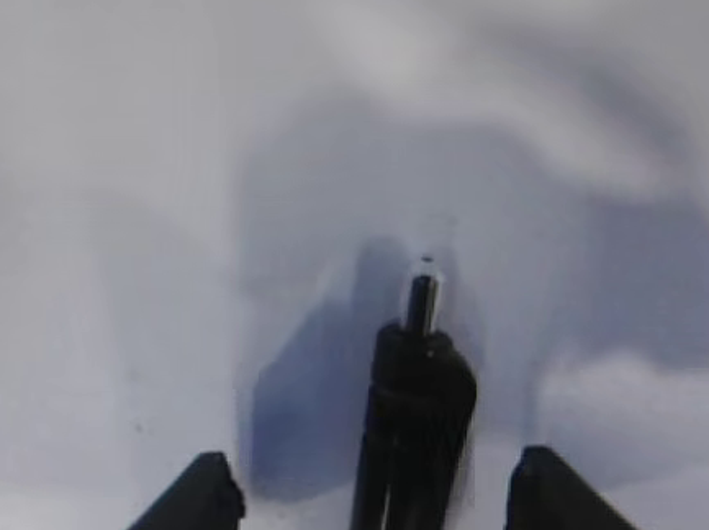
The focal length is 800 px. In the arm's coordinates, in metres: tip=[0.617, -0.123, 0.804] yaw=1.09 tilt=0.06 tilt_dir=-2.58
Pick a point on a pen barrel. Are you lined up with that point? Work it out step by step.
Pen barrel: pixel (403, 485)
Going straight down, the gripper lands at: (365, 472)
Gap right in the image ≈ 0.006 m
Gap up in the image ≈ 0.000 m
Image right, in the arm's axes = (cos(yaw), sin(yaw)) = (cos(1.09), sin(1.09)) = (0.462, 0.887)
Image up, in the arm's axes = (-sin(yaw), cos(yaw)) = (-0.887, 0.462)
Move = gap right × image right + gap up × image up = 0.006 × (0.462, 0.887) + 0.000 × (-0.887, 0.462) = (0.003, 0.005) m
New position = tip + move = (0.617, -0.123) + (0.003, 0.005) = (0.620, -0.118) m
Length of the move = √(0.003² + 0.005²) = 0.006 m
Lined up (within 0.02 m)? 0.006 < 0.02, so yes
